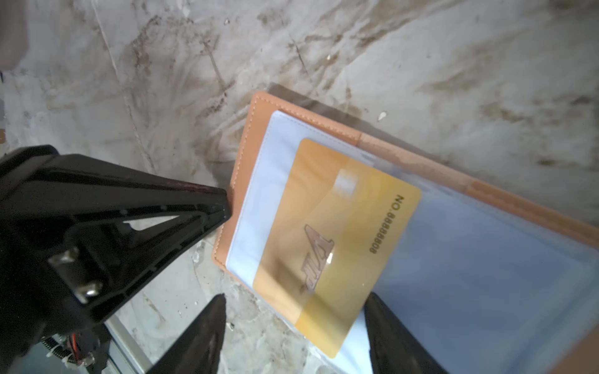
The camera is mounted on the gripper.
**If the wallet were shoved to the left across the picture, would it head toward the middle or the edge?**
The middle

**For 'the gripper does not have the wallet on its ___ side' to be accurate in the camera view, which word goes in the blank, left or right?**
Left

